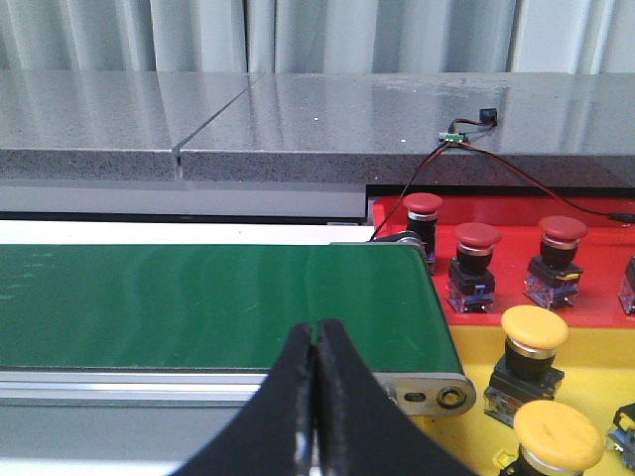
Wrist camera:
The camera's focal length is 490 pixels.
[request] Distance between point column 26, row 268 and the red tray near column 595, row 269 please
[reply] About 20.4 inches, straight-line.
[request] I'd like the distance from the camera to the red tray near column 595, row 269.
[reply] Around 19.5 inches.
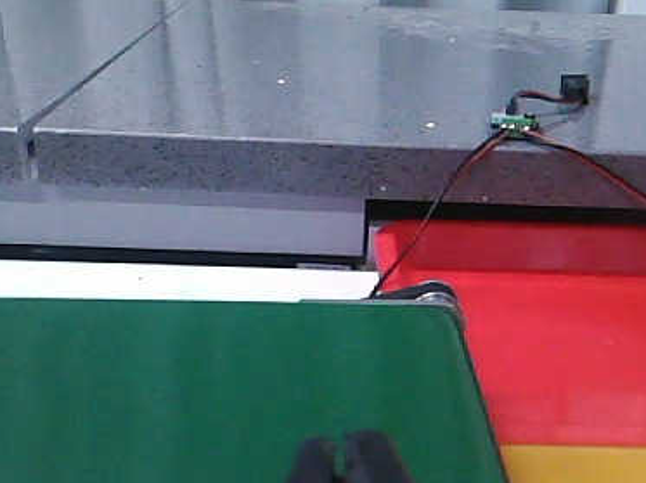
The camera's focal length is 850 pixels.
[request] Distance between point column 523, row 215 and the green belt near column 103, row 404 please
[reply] About 13.8 inches, straight-line.
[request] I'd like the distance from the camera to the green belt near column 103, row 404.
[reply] Around 12.8 inches.
